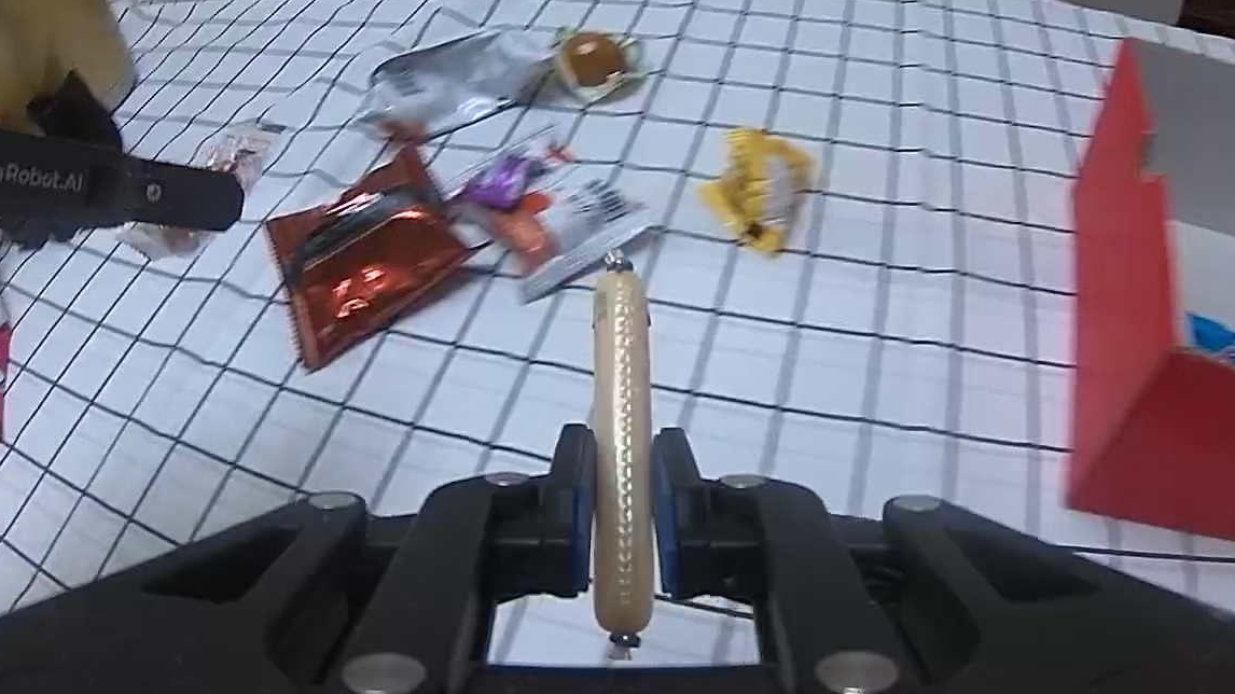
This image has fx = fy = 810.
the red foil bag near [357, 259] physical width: 2.5 in.
